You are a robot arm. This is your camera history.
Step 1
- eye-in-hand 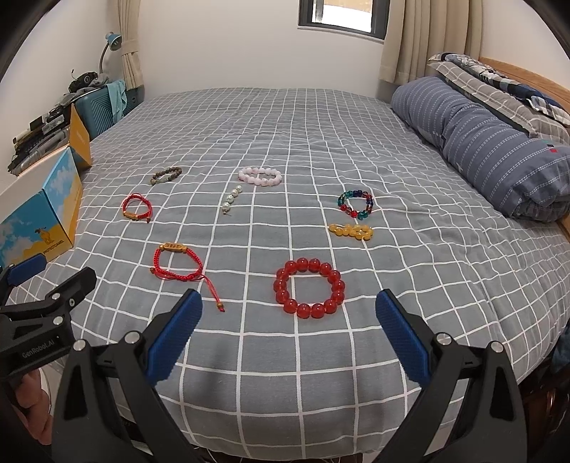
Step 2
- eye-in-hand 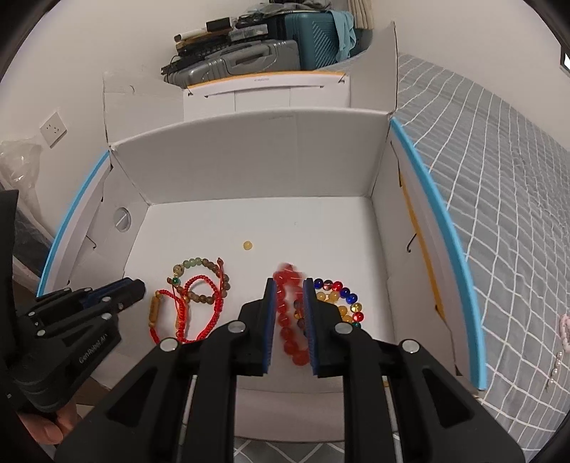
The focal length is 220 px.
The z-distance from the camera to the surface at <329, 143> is 20.8 cm.
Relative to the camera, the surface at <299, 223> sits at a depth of 25.2 cm.
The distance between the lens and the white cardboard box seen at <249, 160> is 23.0 cm.
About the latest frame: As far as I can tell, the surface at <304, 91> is 36.1 cm from the camera.
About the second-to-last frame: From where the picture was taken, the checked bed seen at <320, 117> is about 79.2 cm away.
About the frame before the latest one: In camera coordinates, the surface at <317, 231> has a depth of 28.7 cm.
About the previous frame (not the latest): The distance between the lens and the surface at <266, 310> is 20.2 cm.
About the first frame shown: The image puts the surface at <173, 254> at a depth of 24.3 cm.
